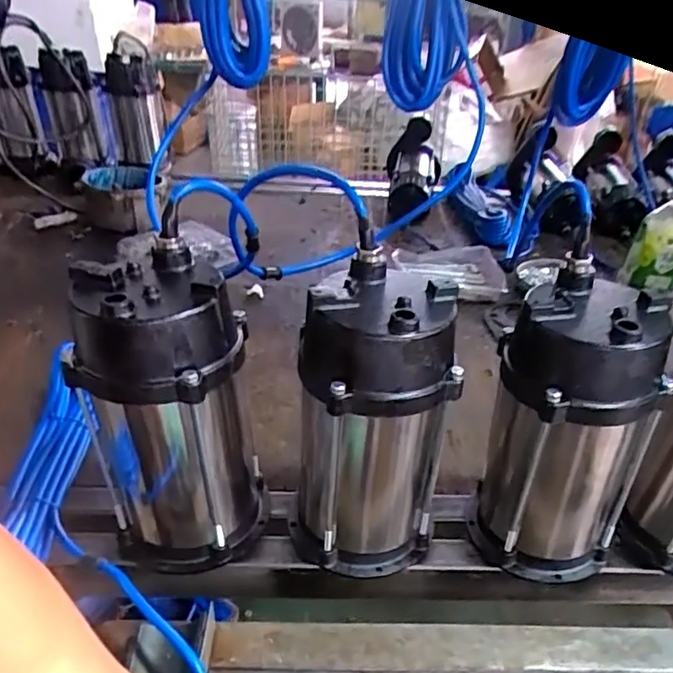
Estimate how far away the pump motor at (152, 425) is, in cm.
49.5
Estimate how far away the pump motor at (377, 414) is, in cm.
50.4
